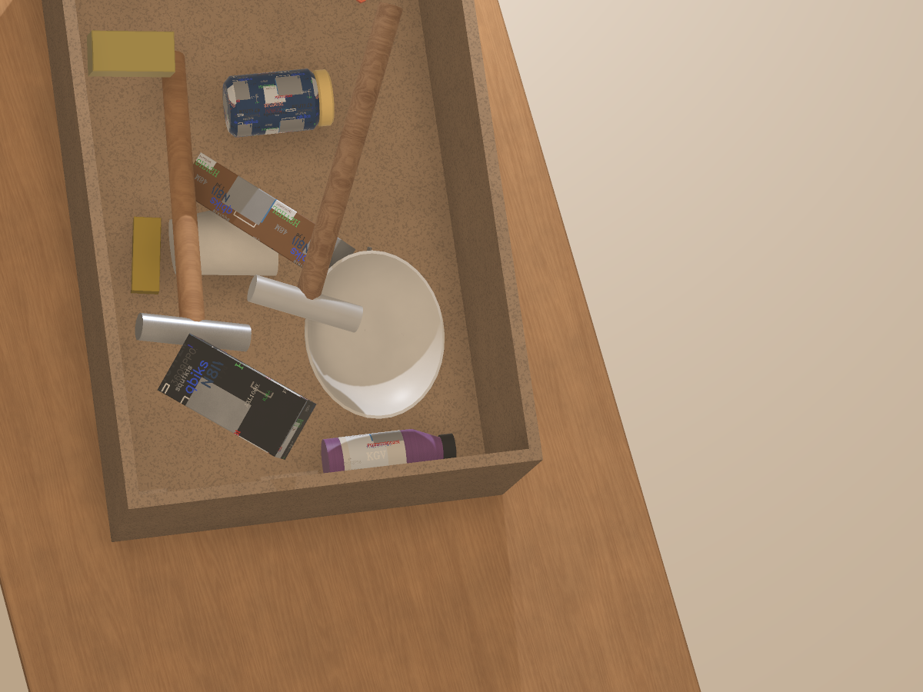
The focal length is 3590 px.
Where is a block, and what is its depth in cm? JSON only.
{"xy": [131, 54], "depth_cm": 359.3}
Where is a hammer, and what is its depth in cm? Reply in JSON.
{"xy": [336, 194], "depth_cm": 346.8}
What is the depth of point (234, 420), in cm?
339.8
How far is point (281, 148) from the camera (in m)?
3.681
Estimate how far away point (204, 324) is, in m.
3.485
